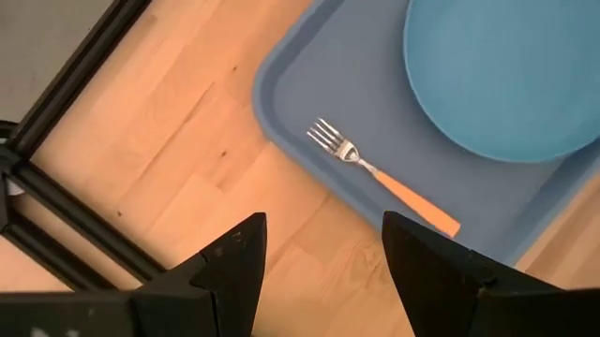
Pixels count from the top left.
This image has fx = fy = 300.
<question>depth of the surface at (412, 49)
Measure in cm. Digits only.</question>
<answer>32.7</answer>
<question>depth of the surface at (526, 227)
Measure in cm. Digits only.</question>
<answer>34.0</answer>
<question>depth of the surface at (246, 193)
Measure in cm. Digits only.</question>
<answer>35.0</answer>
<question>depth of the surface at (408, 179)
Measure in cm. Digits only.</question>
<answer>34.7</answer>
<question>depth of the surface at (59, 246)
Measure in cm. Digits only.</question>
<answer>34.3</answer>
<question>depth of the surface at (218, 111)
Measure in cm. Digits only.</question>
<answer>34.8</answer>
